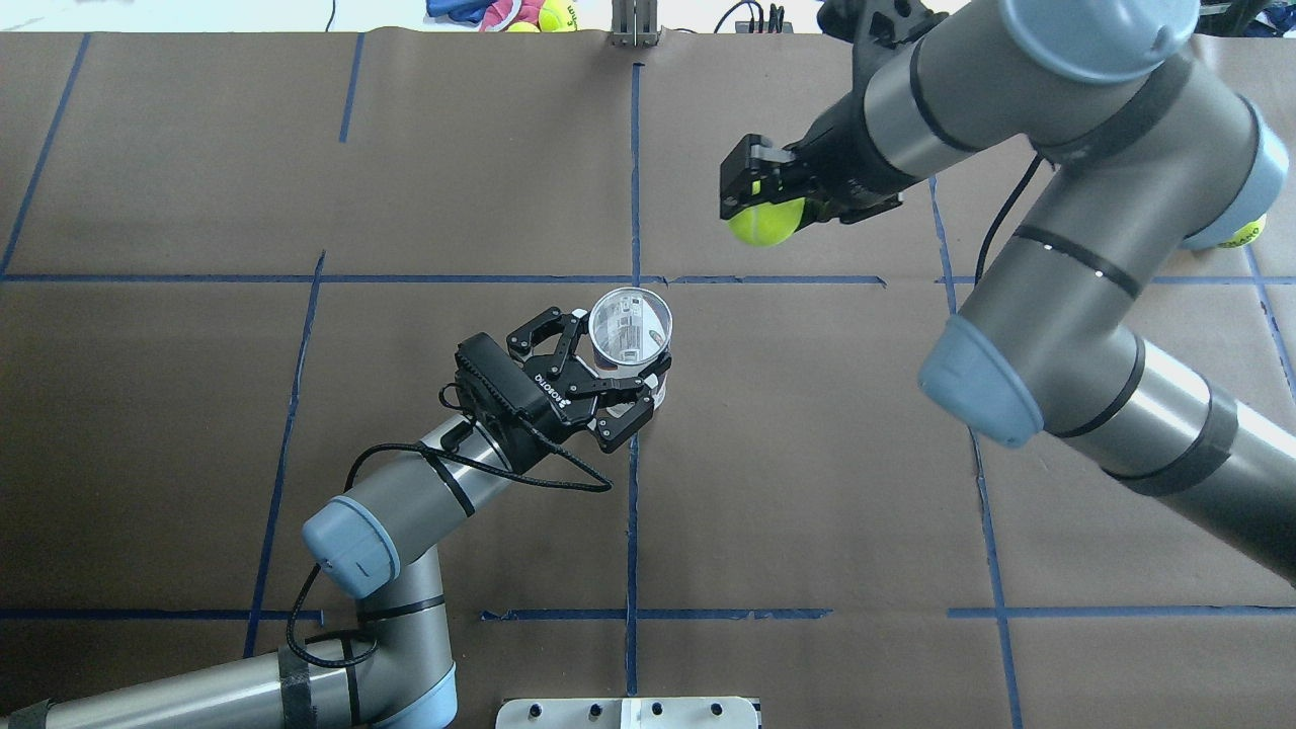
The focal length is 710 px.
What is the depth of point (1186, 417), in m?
0.393
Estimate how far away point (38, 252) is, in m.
0.898
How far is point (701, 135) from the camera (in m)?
0.979
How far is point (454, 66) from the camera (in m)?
1.020
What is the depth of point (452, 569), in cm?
76.7
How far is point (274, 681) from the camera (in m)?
0.559
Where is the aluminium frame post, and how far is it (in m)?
(633, 21), 0.991 m
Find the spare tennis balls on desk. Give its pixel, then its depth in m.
(555, 15), 1.110 m
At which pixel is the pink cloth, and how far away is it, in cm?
(530, 10), 115.4 cm
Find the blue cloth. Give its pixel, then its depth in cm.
(462, 12), 117.9 cm
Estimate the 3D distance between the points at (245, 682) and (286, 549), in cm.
23.8
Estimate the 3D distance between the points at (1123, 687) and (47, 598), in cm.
113.8
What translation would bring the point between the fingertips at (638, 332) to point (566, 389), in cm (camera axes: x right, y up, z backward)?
-6.2, -5.2, 5.0
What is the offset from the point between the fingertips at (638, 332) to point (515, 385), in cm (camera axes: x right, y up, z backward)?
-8.8, -4.5, 14.6
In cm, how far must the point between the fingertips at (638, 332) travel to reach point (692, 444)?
20.4
